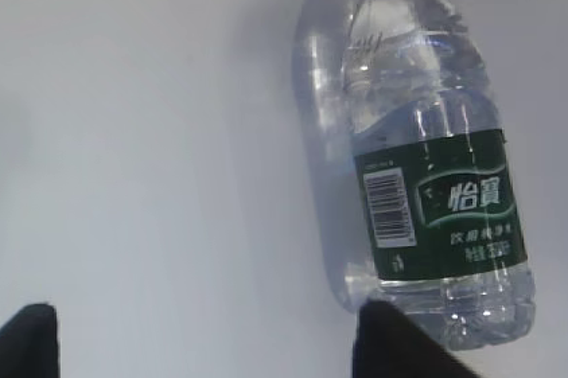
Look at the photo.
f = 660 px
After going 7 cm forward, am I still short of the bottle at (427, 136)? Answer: yep
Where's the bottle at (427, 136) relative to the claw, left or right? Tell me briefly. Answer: The lateral correction needed for the bottle at (427, 136) is to the right.
